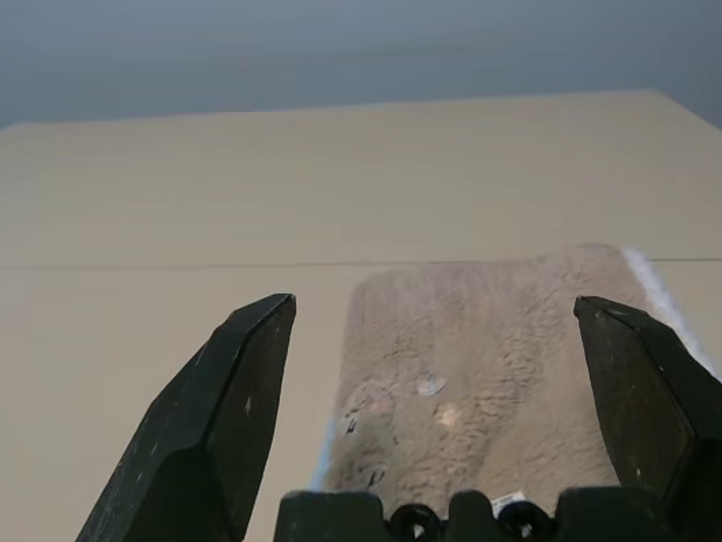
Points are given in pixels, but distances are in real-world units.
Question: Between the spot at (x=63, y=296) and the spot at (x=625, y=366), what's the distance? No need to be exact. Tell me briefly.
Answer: About 18 inches, straight-line.

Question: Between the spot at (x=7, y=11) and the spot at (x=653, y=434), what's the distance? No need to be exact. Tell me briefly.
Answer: About 59 inches, straight-line.

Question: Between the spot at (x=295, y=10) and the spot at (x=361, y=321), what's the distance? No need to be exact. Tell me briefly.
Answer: About 36 inches, straight-line.

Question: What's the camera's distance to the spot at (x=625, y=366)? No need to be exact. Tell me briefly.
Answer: I'd estimate 4 inches.

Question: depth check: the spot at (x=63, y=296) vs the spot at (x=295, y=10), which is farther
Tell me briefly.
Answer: It's the spot at (x=295, y=10).

